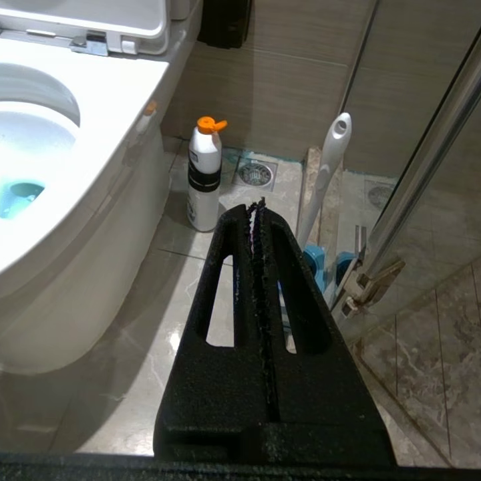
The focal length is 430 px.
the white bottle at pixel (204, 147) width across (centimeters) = 6
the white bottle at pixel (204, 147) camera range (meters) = 0.78
